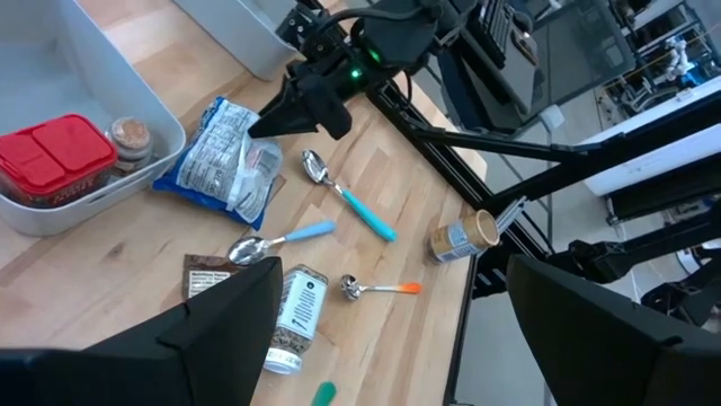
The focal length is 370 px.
(1) In which lateral direction, left or right, does the spice jar @ (306, 282) sit relative to the gripper?
Solution: left
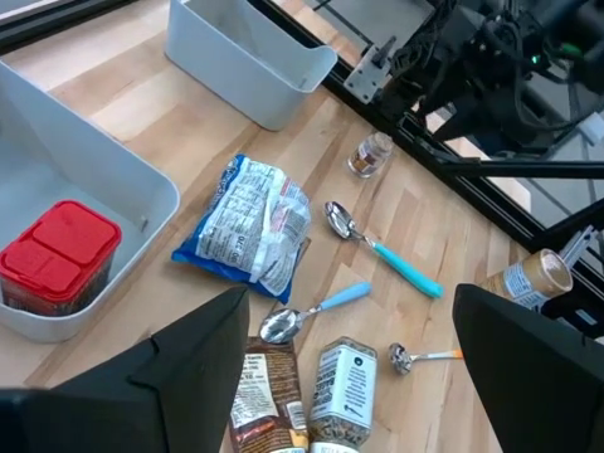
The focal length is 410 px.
(2) In which lateral direction, left or right, does the red-lidded container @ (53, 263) sit relative to the gripper?
Solution: left
